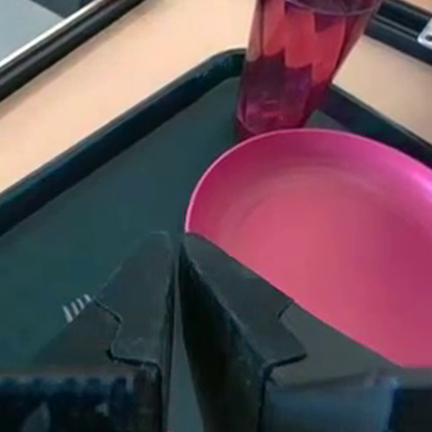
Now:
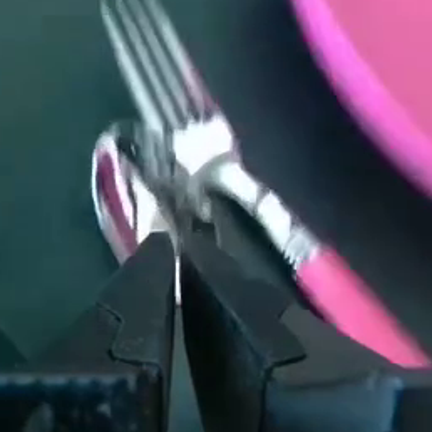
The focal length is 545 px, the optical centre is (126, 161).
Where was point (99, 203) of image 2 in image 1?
hidden
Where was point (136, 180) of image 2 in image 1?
hidden
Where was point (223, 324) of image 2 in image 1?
on the gripper
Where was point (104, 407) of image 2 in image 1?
on the gripper
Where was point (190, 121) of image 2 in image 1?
hidden
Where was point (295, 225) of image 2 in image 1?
hidden
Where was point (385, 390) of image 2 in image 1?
on the gripper
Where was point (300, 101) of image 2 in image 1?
hidden
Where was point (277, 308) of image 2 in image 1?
on the gripper
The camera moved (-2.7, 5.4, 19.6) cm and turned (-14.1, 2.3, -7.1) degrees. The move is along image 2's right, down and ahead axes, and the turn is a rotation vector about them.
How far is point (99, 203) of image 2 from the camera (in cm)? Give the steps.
Same point in image 1: hidden, so can't triangulate
Depth ≈ 17.2 cm
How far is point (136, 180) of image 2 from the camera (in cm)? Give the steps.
Same point in image 1: hidden, so can't triangulate
Depth ≈ 17.5 cm
